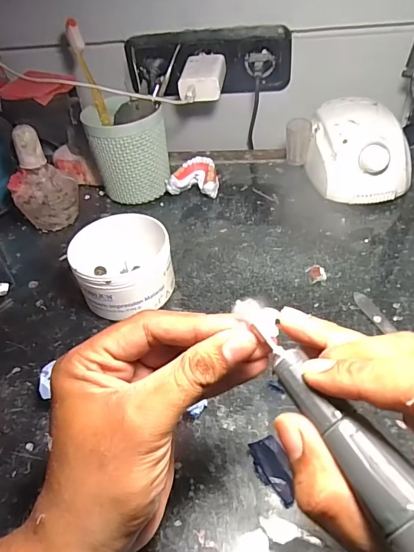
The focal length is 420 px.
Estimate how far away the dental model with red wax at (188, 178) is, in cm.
54.5
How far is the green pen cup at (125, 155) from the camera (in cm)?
52.7
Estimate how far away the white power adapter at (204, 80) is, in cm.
54.3
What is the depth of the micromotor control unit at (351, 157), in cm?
51.3
